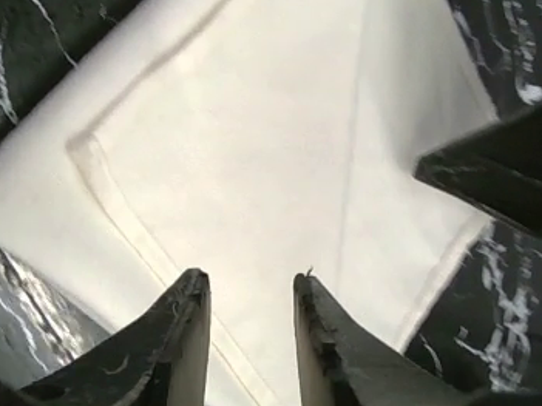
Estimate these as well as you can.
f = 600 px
From the camera's viewpoint, the closer of the spot at pixel (x=255, y=300) and the spot at pixel (x=508, y=87) is the spot at pixel (x=255, y=300).
In camera coordinates, the spot at pixel (x=135, y=306) has a depth of 25 cm.
The camera is separated from the spot at pixel (x=269, y=167) by 28 cm.
The picture puts the spot at pixel (x=538, y=247) at a depth of 44 cm.
